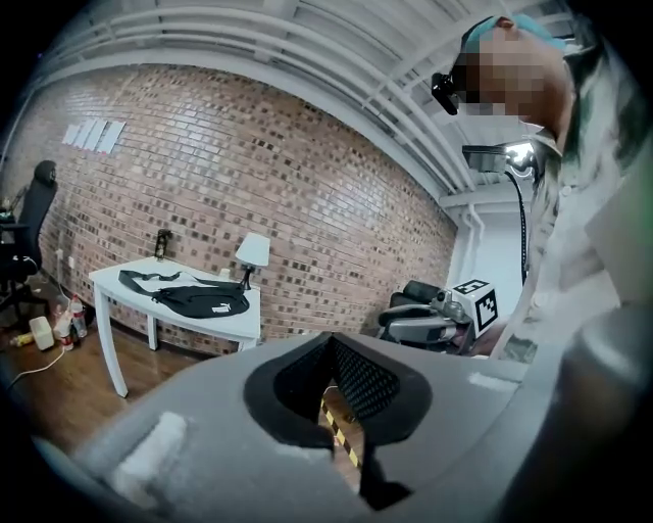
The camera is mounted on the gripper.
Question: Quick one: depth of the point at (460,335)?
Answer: 18.0 cm

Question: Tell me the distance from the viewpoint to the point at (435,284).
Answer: 199.4 cm

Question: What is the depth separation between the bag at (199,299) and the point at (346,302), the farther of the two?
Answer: 89.5 cm

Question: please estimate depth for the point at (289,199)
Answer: 108.6 cm

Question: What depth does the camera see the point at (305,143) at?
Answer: 106.9 cm

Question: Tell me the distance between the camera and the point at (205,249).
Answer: 90.1 cm

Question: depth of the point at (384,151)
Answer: 137.2 cm

